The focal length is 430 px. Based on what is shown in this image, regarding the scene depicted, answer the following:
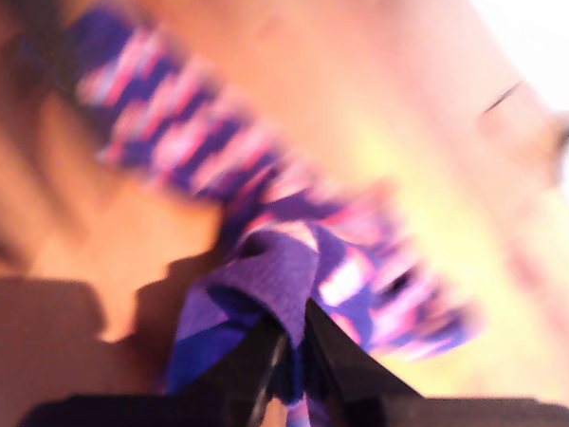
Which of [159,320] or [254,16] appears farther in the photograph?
[254,16]

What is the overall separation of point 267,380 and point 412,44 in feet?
1.347

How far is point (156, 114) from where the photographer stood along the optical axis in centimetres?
26.2

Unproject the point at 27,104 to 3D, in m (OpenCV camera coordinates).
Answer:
(-0.135, -0.057, 0.230)

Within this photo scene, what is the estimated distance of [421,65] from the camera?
41.4 cm

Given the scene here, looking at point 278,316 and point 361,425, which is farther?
point 278,316

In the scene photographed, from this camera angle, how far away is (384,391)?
0.079 m

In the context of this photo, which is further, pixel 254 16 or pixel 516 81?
pixel 516 81

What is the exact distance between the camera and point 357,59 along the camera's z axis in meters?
0.373

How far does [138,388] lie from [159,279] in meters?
0.053

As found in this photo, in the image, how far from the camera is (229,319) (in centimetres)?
11.3

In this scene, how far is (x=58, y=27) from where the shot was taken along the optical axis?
256 mm

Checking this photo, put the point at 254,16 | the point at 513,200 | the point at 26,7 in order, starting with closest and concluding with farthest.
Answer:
the point at 26,7 < the point at 254,16 < the point at 513,200

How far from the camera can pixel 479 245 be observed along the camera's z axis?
34.9cm

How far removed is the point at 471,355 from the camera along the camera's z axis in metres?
0.301

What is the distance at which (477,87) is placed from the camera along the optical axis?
44.5cm

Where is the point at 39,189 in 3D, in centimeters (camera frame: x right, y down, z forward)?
(-12.1, -1.2, 21.6)

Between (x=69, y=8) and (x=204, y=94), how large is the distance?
0.093m

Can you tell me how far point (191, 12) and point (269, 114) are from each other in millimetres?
91

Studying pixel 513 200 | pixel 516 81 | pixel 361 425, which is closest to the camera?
pixel 361 425

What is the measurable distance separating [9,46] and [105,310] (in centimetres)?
15.6

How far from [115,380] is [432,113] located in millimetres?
332

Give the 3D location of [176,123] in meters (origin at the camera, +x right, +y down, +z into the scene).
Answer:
(-0.066, -0.055, 0.266)
